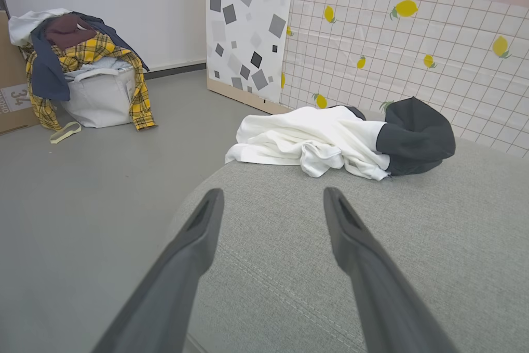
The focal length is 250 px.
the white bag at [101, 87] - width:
25.4 centimetres
